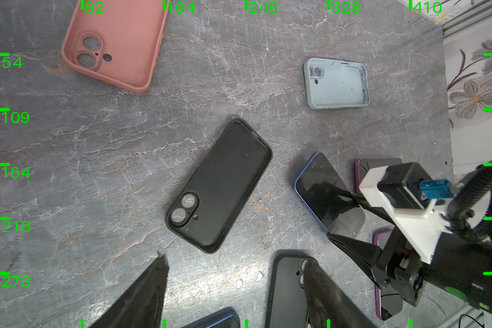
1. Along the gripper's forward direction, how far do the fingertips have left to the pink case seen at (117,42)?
To be level with the pink case seen at (117,42), the gripper must still advance 16.4cm.
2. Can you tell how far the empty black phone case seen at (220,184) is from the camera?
Seen from the camera, the empty black phone case seen at (220,184) lies at a depth of 22.9cm.
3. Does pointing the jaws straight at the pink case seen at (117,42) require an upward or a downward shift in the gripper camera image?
From the wrist cam's viewpoint, getting the tool on the pink case seen at (117,42) means going up.
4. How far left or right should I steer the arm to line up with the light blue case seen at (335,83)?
The TCP must translate sideways to align with the light blue case seen at (335,83), by 17.8cm to the right.
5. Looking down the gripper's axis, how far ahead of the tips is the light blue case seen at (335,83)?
The gripper's remaining advance to be level with the light blue case seen at (335,83) is 28.0cm.
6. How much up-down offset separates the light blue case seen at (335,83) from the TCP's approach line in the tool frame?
Relative to where the jaws point in the wrist view, the light blue case seen at (335,83) is 5.9cm up.
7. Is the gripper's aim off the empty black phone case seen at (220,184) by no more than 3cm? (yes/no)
No.
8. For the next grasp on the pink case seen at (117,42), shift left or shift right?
In this image, the pink case seen at (117,42) sits on the gripper's left.
